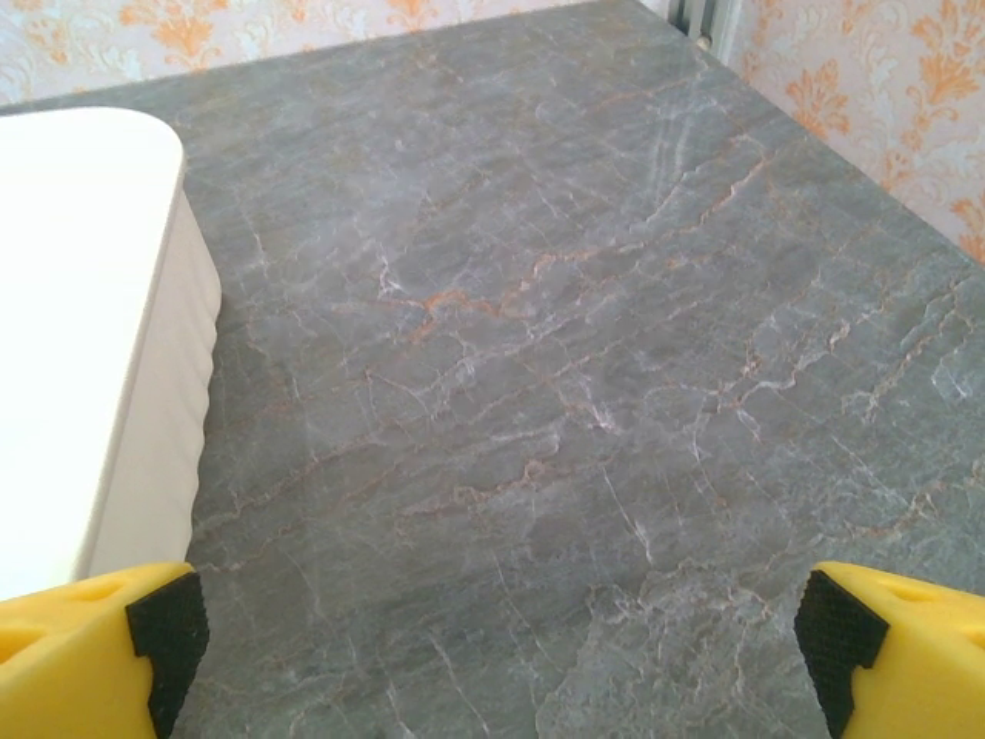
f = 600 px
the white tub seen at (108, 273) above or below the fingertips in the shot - above
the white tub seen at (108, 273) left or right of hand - left
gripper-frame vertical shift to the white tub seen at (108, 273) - up: 2.7 cm
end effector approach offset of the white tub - 7.7 cm
